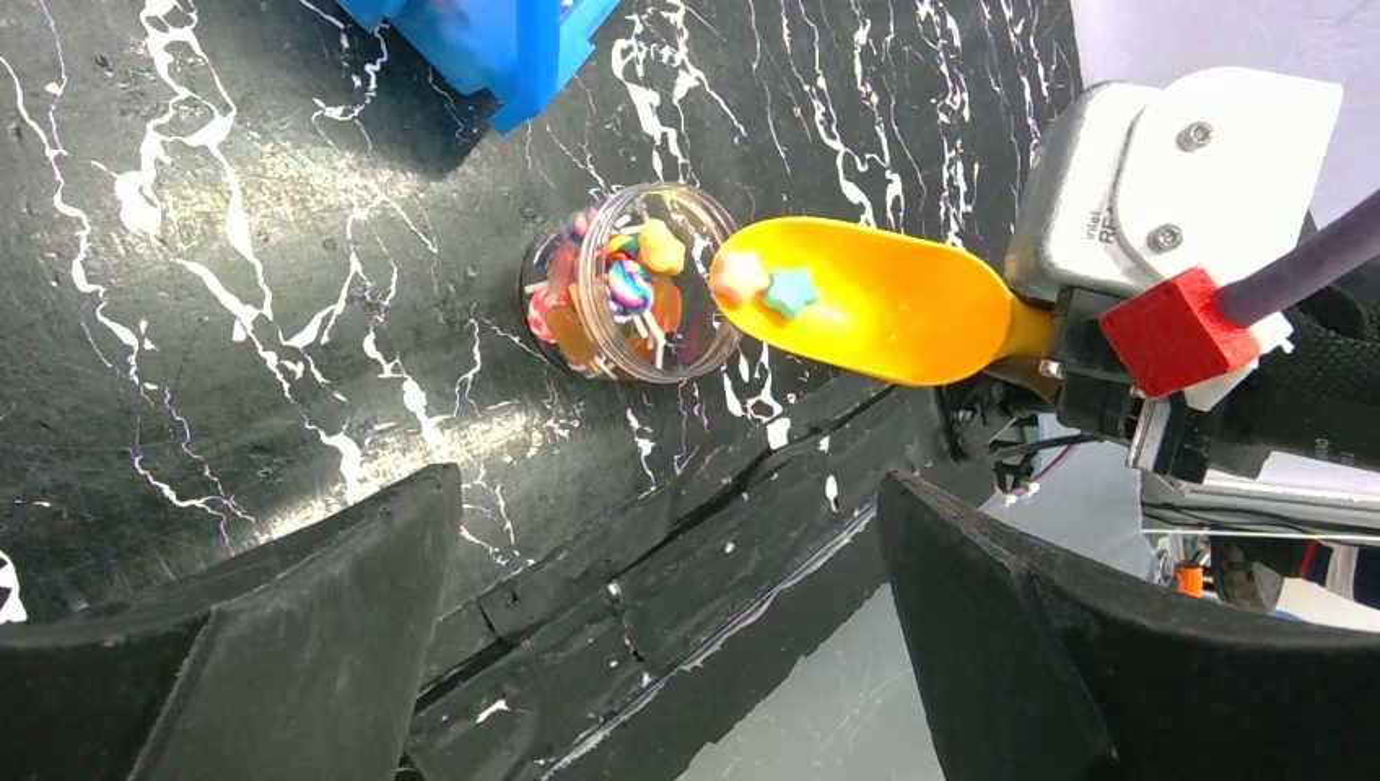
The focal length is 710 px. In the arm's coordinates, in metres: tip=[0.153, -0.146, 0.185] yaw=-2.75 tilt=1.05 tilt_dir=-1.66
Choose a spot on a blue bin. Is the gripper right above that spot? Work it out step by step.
Blue bin: at (510, 47)
Going straight down, the gripper lands at: (401, 439)
Error right in the picture ≈ 0.018 m
Error up in the picture ≈ 0.142 m
Picture right, in the arm's axes = (cos(yaw), sin(yaw)) = (cos(-2.75), sin(-2.75)) = (-0.924, -0.382)
Picture up, in the arm's axes = (-sin(yaw), cos(yaw)) = (0.382, -0.924)
Move = error right × picture right + error up × picture up = 0.018 × (-0.924, -0.382) + 0.142 × (0.382, -0.924) = (0.038, -0.138) m
Goal = tip + move = (0.153, -0.146) + (0.038, -0.138) = (0.191, -0.284) m
Distance to move = √(0.038² + (-0.138)²) = 0.143 m
Lined up (within 0.02 m)? 0.143 ≥ 0.02, so no
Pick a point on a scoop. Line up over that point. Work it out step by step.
Scoop: at (917, 316)
Going straight down, the gripper lands at: (401, 439)
Error right in the picture ≈ 0.180 m
Error up in the picture ≈ 0.053 m
Picture right, in the arm's axes = (cos(yaw), sin(yaw)) = (cos(-2.75), sin(-2.75)) = (-0.924, -0.382)
Picture up, in the arm's axes = (-sin(yaw), cos(yaw)) = (0.382, -0.924)
Move = error right × picture right + error up × picture up = 0.180 × (-0.924, -0.382) + 0.053 × (0.382, -0.924) = (-0.146, -0.118) m
Goal = tip + move = (0.153, -0.146) + (-0.146, -0.118) = (0.007, -0.264) m
Distance to move = √((-0.146)² + (-0.118)²) = 0.188 m
Lined up to begin with (within 0.02 m)? 0.188 ≥ 0.02, so no
